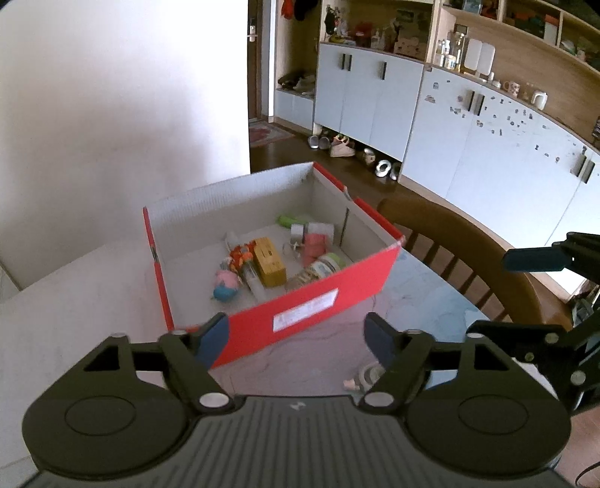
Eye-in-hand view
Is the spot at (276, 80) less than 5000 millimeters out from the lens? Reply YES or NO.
YES

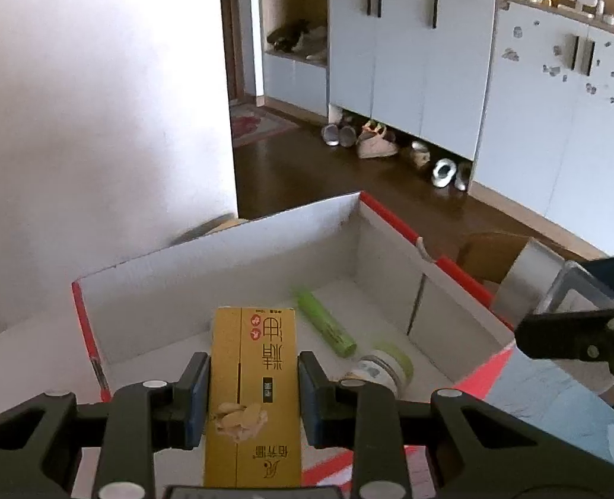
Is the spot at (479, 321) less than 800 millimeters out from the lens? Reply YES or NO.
YES

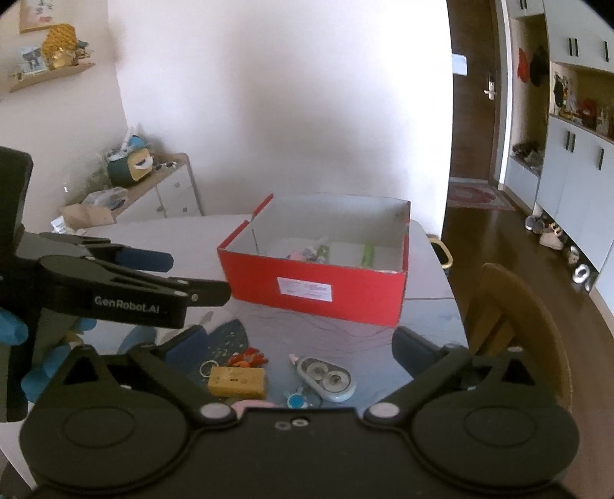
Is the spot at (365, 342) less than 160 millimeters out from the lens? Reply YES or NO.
NO

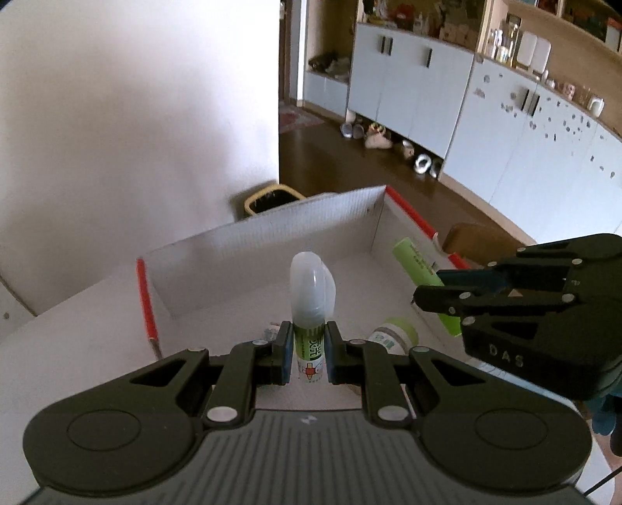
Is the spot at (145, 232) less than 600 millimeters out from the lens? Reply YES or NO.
NO

